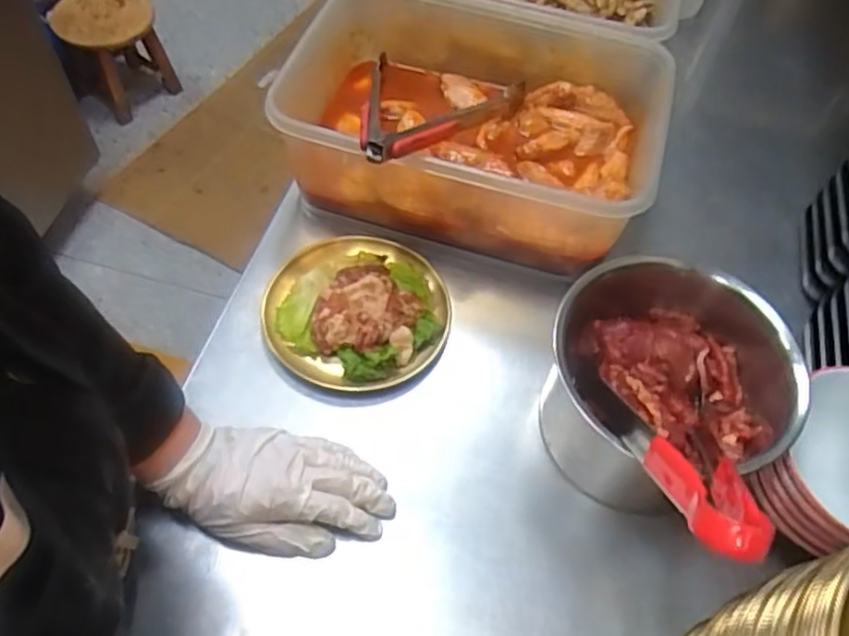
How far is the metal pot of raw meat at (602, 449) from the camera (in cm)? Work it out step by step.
Edge pixels: (538, 398), (809, 397)
Physical size ≈ 21.1 cm
Size in pixels = √((809 - 538)² + (398 - 397)²) = 271 px
Focal length ≈ 700 px
Distance = focal length · physical size / size in pixels = 700 · 21.1 / 271 = 54.5 cm
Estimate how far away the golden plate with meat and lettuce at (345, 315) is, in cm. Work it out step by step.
Edge pixels: (260, 315), (452, 315)
Physical size ≈ 17.5 cm
Size in pixels = 452 - 260 = 192 px
Distance = focal length · physical size / size in pixels = 700 · 17.5 / 192 = 63.8 cm
